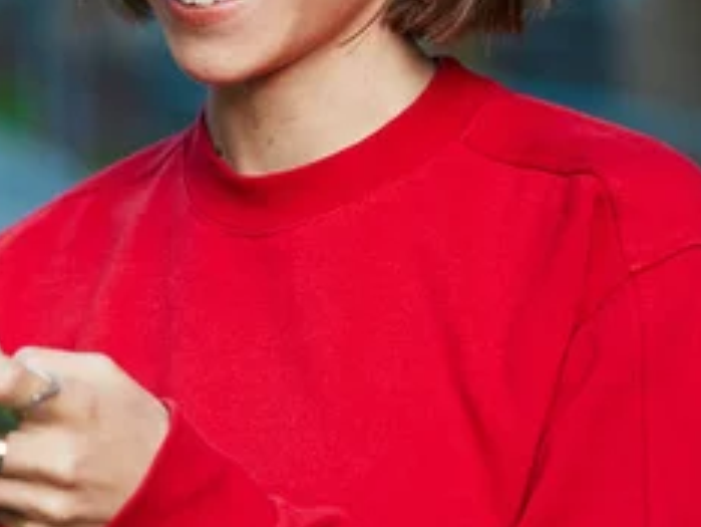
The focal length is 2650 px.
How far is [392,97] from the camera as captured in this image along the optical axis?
6.55 ft

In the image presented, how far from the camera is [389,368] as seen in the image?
1856mm

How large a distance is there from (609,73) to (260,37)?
58.8 feet

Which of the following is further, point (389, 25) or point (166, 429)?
point (389, 25)

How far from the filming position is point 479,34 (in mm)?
2116

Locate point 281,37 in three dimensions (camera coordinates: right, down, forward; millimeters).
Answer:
(-50, -165, 1938)

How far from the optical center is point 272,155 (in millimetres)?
1993

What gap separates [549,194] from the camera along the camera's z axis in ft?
6.16

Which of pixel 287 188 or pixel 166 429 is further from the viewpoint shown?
pixel 287 188

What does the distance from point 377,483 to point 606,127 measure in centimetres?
31

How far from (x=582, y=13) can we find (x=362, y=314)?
20.5 metres

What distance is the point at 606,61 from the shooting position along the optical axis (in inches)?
801

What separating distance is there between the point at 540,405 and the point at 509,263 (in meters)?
0.10

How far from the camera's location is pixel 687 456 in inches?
70.0

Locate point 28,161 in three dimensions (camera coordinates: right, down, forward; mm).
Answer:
(-2092, -662, 17173)

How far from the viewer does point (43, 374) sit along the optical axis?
1.58 meters

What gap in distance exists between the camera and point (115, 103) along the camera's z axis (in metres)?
16.4

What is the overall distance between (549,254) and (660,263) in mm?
83

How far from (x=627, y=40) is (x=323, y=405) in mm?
8271

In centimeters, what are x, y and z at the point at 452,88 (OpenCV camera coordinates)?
(8, -13, 199)
